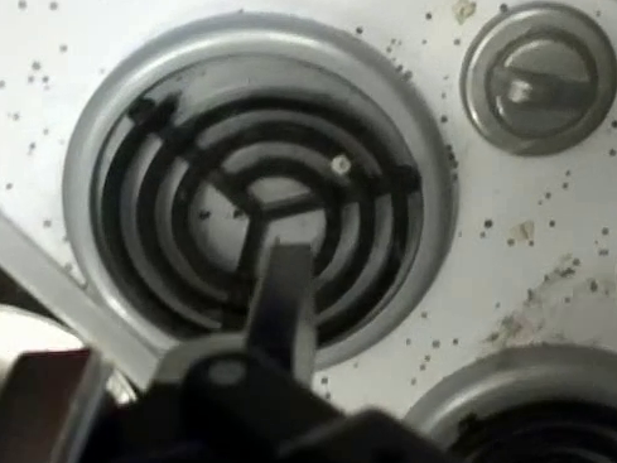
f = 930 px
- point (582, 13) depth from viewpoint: 299 mm
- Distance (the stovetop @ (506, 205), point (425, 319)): 53 mm
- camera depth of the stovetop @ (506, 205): 329 mm
